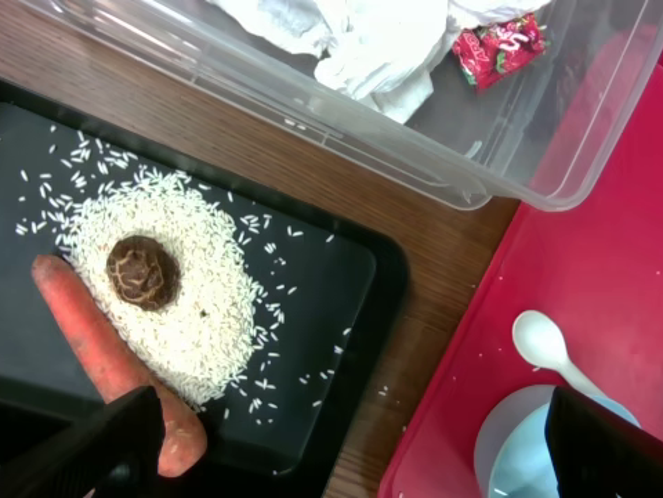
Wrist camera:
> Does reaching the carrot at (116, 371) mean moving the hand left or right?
Left.
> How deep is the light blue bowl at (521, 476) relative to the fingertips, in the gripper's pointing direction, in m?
0.134 m.
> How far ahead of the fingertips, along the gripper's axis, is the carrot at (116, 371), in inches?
4.9 in.
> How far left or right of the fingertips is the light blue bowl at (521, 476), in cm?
Right by 11.1 cm.
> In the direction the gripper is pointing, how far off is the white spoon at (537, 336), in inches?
7.6 in.
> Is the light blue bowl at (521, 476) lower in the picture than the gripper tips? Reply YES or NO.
YES.
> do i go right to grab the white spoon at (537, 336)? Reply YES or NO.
YES.
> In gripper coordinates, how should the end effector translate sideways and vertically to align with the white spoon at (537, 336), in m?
Right by 0.131 m, then down by 0.127 m.
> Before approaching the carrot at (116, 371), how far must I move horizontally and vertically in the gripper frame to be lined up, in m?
Left by 0.135 m, then down by 0.099 m.
